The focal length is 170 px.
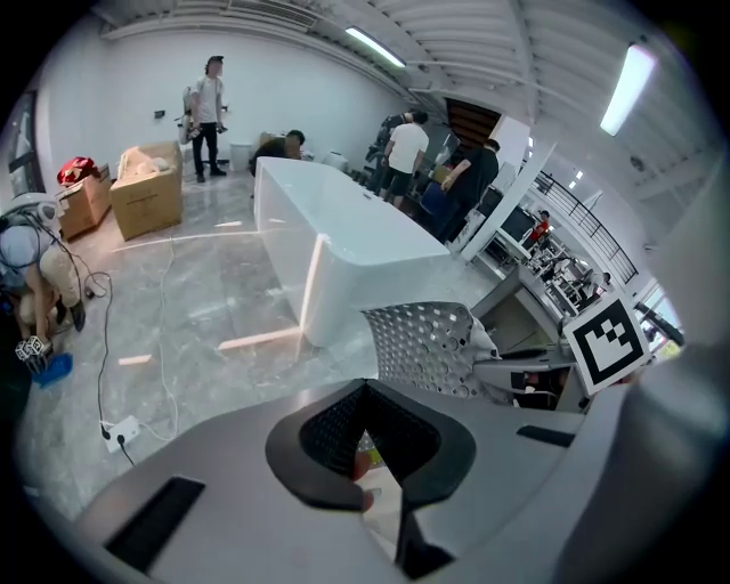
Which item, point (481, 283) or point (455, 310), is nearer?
point (455, 310)

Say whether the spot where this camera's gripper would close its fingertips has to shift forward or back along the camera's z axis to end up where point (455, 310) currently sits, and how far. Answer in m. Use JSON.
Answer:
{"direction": "forward", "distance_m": 0.111}

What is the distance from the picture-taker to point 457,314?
21.9 centimetres

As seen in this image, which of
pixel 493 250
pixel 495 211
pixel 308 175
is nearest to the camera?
pixel 308 175

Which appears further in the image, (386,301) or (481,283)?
(481,283)

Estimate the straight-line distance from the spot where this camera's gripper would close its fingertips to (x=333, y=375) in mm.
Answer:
821

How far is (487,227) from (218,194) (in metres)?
4.048

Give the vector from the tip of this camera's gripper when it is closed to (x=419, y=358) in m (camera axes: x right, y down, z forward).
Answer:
(0.077, 0.047, 0.137)

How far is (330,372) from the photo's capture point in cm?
83.0

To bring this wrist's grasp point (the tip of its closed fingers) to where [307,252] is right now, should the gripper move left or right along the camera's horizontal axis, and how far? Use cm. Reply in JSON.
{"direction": "left", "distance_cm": 22.4}

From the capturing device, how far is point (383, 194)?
2.688 metres

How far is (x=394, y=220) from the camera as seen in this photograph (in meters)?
1.084

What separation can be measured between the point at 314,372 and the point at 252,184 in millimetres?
2811

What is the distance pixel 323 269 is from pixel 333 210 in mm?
1131

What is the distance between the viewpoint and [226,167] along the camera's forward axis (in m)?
2.276

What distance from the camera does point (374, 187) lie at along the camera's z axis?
106.13 inches

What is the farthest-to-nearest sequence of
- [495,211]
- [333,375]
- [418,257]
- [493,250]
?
[493,250], [495,211], [333,375], [418,257]

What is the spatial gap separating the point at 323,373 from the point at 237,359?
1.400 ft

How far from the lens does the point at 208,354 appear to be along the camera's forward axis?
25.11 inches

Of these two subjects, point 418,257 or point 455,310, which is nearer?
point 455,310

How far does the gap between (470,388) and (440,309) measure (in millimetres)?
124

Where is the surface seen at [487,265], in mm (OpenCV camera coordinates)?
(2222, -503, 2684)

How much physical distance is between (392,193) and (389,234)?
199.0 cm

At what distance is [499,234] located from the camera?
8.024ft

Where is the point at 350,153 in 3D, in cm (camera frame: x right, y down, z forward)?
(-32.8, -360.1, 371.8)

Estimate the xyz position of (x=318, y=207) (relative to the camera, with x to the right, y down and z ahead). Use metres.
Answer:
(-0.453, -0.875, 1.613)

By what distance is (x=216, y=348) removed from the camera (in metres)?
0.674
